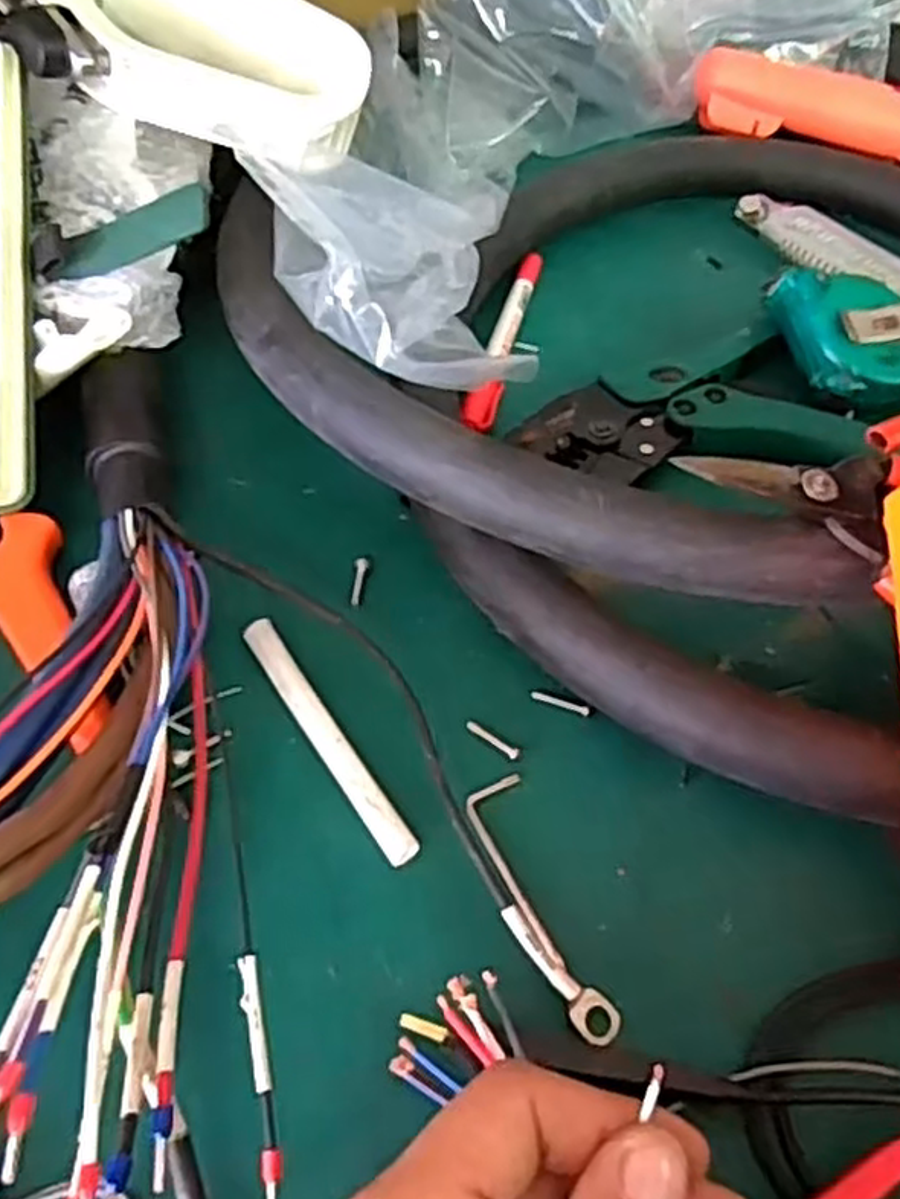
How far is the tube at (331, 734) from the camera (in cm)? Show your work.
Opposite edges: (250, 623), (410, 863)
True size across the line of sight ≈ 10.0 cm
Size in pixels = √((410 − 250)² + (863 − 623)²) = 288 px
Focal length ≈ 980 px
Depth = focal length × true size ÷ size in pixels = 980 × 10.0 ÷ 288 = 34.0 cm
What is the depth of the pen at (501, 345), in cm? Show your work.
Opposite edges: (529, 253), (474, 430)
True size across the line of sight ≈ 9.1 cm
Size in pixels = √((529 − 474)² + (430 − 253)²) = 185 px
Depth = focal length × true size ÷ size in pixels = 980 × 9.1 ÷ 185 = 48.2 cm
